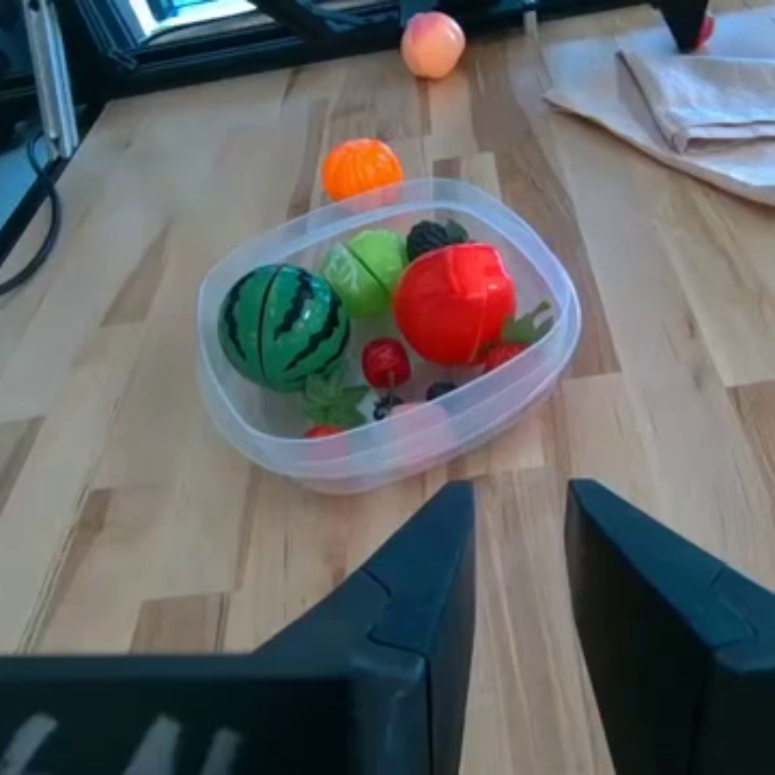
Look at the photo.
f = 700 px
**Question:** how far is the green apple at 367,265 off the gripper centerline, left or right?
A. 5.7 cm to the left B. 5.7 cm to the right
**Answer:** A.

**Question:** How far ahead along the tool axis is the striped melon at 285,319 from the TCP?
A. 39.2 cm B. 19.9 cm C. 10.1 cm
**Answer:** B.

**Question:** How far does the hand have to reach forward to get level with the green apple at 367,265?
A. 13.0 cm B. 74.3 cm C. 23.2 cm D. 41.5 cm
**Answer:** C.

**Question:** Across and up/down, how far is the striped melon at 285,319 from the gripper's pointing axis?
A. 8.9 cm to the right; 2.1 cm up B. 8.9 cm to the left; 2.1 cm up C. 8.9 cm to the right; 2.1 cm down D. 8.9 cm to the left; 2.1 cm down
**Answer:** D.

